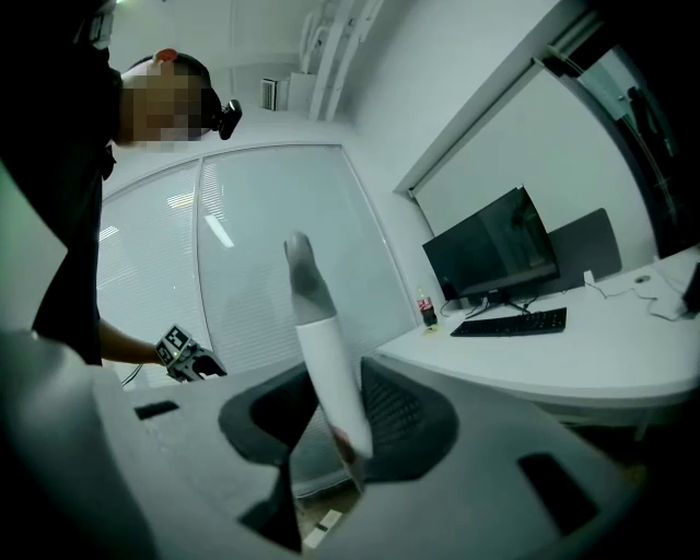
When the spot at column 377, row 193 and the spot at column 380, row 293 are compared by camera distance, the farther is the spot at column 377, row 193.
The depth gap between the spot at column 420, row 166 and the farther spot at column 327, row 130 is 27 centimeters.
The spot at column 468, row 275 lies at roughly 72 centimeters from the camera.
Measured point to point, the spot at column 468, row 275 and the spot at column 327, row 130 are 169 centimeters apart.
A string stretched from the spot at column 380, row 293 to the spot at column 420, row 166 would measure 95 centimeters.
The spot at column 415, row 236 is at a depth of 118 centimeters.
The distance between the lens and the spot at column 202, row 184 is 82 centimeters.
